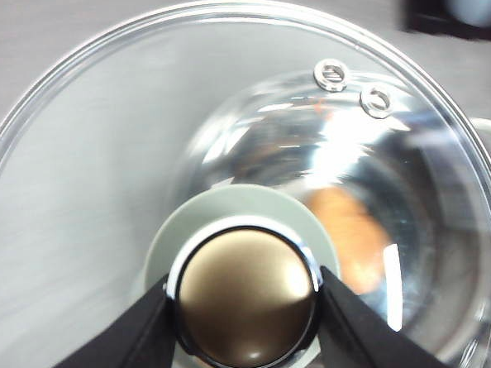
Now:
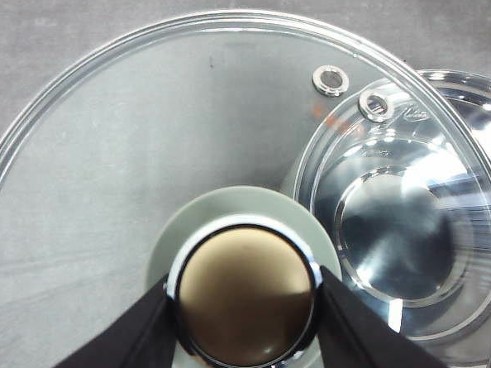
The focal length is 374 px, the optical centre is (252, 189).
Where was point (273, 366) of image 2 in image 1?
moved
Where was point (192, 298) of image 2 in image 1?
moved
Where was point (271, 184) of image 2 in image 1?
hidden
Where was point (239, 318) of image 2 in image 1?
moved
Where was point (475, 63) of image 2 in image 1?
hidden
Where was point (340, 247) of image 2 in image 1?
hidden
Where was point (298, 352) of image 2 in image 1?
moved
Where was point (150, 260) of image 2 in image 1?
moved
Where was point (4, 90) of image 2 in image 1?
out of view
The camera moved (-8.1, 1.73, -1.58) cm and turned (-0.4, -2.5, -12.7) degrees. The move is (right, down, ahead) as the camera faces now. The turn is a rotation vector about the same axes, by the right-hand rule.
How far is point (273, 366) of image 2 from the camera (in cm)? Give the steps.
In image 1: it moved, so can't triangulate
Depth by eye ≈ 10.1 cm
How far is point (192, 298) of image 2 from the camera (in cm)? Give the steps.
In image 1: it moved, so can't triangulate
Depth by eye ≈ 10.3 cm
